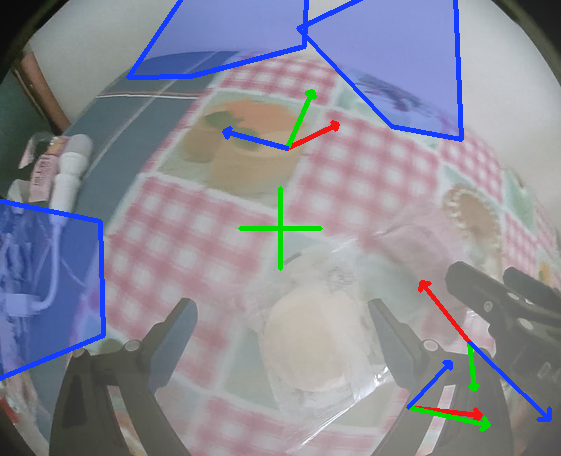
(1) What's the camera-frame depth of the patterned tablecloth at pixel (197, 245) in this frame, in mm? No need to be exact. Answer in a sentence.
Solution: In this image, the depth of the patterned tablecloth at pixel (197, 245) is roughly 133 millimetres.
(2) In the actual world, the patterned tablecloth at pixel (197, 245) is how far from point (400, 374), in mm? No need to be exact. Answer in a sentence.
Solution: The segment joining the patterned tablecloth at pixel (197, 245) and point (400, 374) has a length of 134 millimetres.
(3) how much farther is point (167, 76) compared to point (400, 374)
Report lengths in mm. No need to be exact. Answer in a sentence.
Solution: The depth gap between point (400, 374) and the farther point (167, 76) is 145 millimetres.
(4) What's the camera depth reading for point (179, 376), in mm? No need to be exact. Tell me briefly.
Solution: The camera sees point (179, 376) at a depth of 105 millimetres.
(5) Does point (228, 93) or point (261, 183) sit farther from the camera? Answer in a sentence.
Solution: Between point (261, 183) and point (228, 93), the one that lies farther from the camera is point (228, 93).
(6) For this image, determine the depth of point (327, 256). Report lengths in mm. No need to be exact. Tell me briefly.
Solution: The distance between the lens and point (327, 256) is 133 millimetres.
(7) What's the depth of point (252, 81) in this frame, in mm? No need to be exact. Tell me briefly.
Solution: The range from the camera to point (252, 81) is 177 millimetres.
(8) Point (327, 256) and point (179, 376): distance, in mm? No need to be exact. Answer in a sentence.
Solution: In the real scene, point (327, 256) and point (179, 376) are separated by 123 millimetres, point to point.
